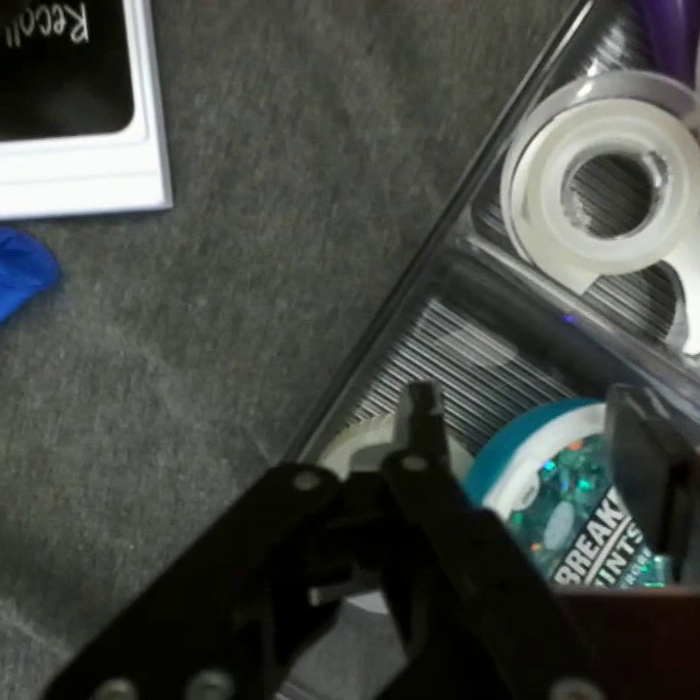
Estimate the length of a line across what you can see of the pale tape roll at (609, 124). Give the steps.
Real size ~ 5.1 cm
Opposite edges: (594, 281), (688, 128)
Size in the image = sqrt((688 - 594)**2 + (281 - 128)**2) = 180 px
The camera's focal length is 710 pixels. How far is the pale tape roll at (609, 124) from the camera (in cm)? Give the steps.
Depth = focal length * real size / size in the image = 710 * 5.1 / 180 = 20.1 cm
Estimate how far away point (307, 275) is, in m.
0.217
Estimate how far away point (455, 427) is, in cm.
22.1
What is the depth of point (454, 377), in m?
0.219
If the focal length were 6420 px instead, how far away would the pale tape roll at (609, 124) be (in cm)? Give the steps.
Depth = focal length * real size / size in the image = 6420 * 5.1 / 180 = 181.9 cm
